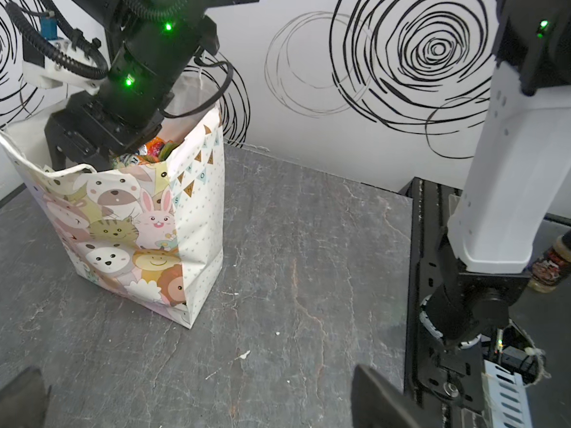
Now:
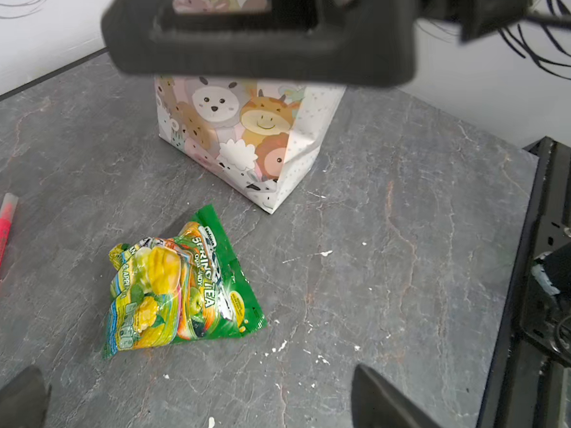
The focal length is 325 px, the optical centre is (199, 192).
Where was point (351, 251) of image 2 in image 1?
[267, 345]
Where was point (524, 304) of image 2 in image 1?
[419, 355]
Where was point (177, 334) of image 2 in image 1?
out of view
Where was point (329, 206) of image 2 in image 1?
[243, 302]
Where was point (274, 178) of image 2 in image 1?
[182, 302]
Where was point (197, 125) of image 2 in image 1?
[100, 274]
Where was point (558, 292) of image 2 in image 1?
[442, 334]
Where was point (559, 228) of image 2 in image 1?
[435, 267]
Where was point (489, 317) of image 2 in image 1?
[394, 376]
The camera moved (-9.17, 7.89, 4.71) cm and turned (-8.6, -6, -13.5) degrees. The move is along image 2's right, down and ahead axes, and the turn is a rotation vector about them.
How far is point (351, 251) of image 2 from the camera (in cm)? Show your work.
In image 1: (267, 345)
Lens distortion: small, but non-square pixels can throw off triangulation
Depth: about 40.5 cm
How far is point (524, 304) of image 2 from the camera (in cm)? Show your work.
In image 1: (419, 355)
Lens distortion: small, but non-square pixels can throw off triangulation
Depth: about 36.9 cm
